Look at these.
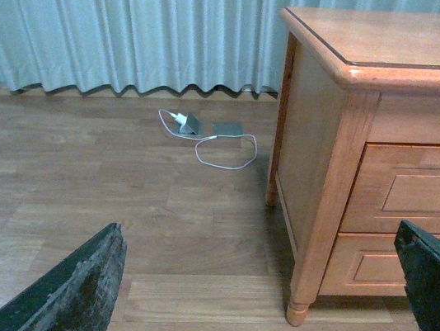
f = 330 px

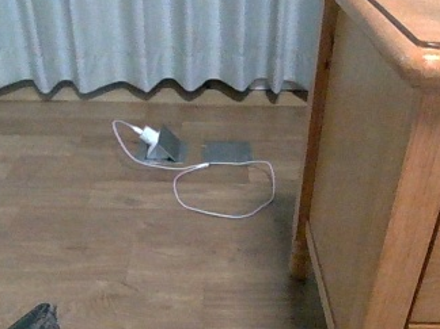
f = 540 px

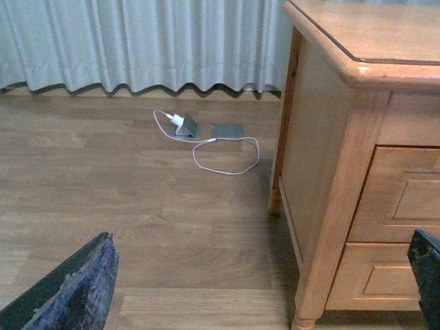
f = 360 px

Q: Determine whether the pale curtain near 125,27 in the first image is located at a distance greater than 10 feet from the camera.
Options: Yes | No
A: No
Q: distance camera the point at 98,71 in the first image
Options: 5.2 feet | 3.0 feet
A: 5.2 feet
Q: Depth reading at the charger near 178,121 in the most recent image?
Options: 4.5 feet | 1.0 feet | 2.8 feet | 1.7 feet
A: 4.5 feet
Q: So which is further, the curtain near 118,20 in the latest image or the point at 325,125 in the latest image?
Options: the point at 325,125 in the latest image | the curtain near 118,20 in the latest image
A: the curtain near 118,20 in the latest image
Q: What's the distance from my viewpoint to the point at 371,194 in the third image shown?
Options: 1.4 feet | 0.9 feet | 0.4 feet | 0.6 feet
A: 1.4 feet
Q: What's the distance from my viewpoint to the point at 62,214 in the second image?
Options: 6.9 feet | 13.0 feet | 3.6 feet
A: 3.6 feet
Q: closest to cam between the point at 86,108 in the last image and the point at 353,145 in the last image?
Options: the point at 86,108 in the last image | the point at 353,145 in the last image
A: the point at 353,145 in the last image
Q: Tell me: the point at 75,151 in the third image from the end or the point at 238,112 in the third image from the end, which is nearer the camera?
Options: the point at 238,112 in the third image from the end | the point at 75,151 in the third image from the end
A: the point at 75,151 in the third image from the end
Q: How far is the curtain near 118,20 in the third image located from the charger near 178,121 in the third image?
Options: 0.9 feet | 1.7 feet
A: 1.7 feet
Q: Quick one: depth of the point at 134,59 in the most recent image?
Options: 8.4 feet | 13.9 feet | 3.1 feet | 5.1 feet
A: 5.1 feet
